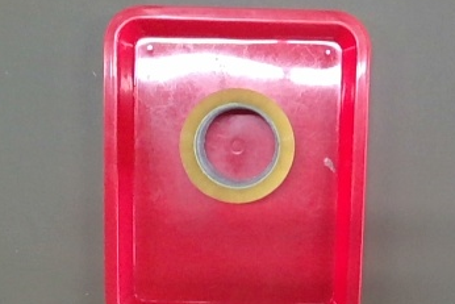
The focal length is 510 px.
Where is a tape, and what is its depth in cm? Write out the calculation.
Pixel: (229, 191)
Edges: (237, 88), (237, 203)
Apparent span = 203 - 88 = 115 px
True span ~ 11.1 cm
Depth = focal length * true span / apparent span = 510 * 11.1 / 115 = 49.2 cm
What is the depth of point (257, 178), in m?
0.540
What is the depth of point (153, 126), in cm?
54.0
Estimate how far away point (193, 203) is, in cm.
54.8
